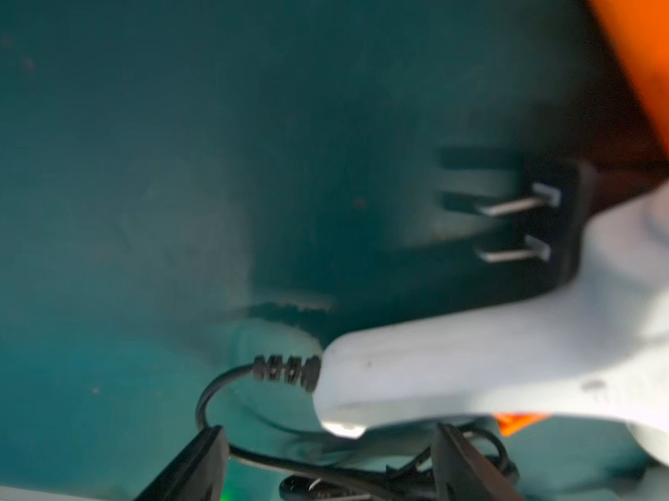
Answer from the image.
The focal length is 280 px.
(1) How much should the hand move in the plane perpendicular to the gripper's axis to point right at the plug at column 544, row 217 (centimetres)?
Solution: Right: 5.2 cm, up: 6.8 cm.
